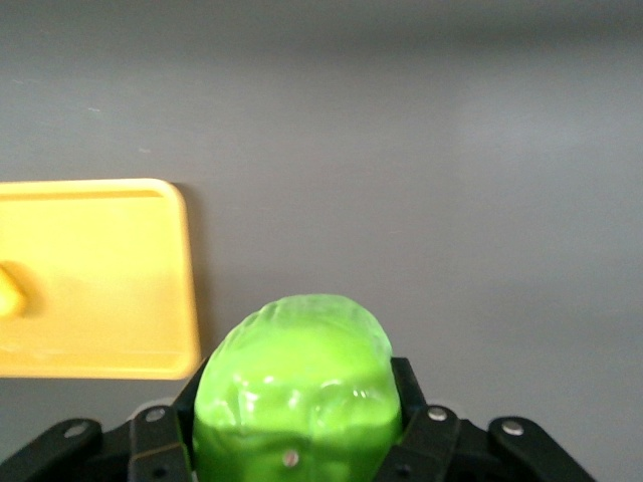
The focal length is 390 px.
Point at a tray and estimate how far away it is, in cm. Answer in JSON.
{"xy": [152, 302], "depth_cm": 52.0}
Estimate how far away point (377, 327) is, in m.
0.158
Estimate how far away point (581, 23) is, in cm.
42.4
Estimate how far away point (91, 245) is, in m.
0.514
